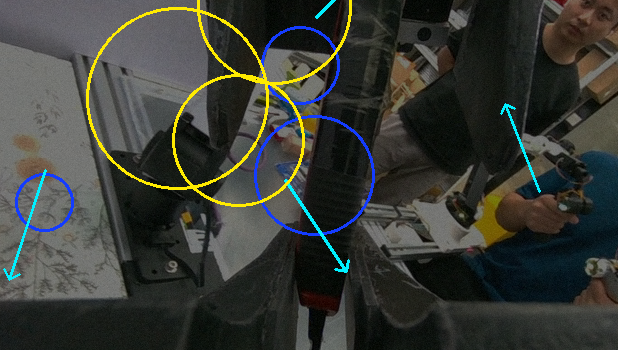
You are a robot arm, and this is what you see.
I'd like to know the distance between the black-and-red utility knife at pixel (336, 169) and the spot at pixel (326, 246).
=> The straight-line distance between the black-and-red utility knife at pixel (336, 169) and the spot at pixel (326, 246) is 0.02 m.
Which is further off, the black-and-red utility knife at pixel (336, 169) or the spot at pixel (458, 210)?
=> When the black-and-red utility knife at pixel (336, 169) and the spot at pixel (458, 210) are compared by camera distance, the farther is the spot at pixel (458, 210).
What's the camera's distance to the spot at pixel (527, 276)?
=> Seen from the camera, the spot at pixel (527, 276) lies at a depth of 0.96 m.
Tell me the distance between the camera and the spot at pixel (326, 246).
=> The spot at pixel (326, 246) is at a depth of 0.11 m.
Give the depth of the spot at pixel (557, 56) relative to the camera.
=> The distance from the camera to the spot at pixel (557, 56) is 1.35 m.
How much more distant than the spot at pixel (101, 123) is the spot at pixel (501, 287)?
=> How much farther the spot at pixel (501, 287) is than the spot at pixel (101, 123) from the camera: 0.43 m.
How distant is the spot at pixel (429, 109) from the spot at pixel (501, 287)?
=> The Euclidean distance from the spot at pixel (501, 287) to the spot at pixel (429, 109) measures 0.74 m.
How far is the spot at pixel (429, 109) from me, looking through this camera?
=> The spot at pixel (429, 109) lies at roughly 1.50 m from the camera.
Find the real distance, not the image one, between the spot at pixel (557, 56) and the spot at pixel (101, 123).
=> Straight-line distance, the spot at pixel (557, 56) to the spot at pixel (101, 123): 1.46 m.
